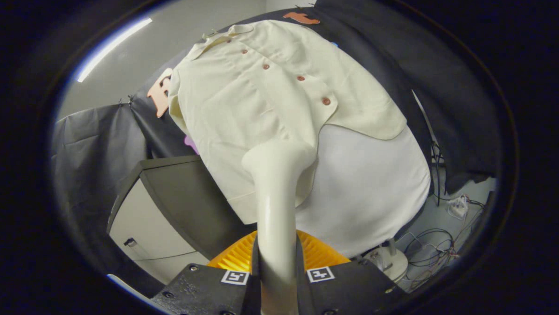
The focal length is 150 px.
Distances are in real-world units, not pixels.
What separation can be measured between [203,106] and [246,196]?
0.756 feet

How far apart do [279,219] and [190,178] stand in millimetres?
193

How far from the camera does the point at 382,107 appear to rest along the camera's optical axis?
0.218 m

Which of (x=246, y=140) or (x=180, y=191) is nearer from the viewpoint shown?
(x=180, y=191)

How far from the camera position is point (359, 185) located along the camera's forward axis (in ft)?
0.731

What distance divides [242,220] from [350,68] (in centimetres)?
41.5

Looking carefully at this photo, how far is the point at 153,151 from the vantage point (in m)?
0.634

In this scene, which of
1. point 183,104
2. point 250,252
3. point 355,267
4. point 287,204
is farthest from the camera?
point 183,104

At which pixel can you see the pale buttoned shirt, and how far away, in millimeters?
(256, 101), 268 millimeters

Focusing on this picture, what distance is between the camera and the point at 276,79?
260mm

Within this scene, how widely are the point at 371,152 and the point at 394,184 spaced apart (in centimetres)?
8.1

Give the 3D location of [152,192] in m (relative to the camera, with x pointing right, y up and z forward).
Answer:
(-0.171, -0.050, 0.148)

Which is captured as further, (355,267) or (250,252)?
(250,252)

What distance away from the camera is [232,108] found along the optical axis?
272 mm

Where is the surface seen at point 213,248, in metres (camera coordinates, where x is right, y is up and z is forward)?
(-0.096, -0.150, 0.169)

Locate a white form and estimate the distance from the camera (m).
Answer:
(373, 189), 0.216 m

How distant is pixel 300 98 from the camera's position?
0.252 metres

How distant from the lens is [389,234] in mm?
195

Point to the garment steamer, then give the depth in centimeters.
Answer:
[275,212], 11.5 centimeters

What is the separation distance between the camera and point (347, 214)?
8.61 inches
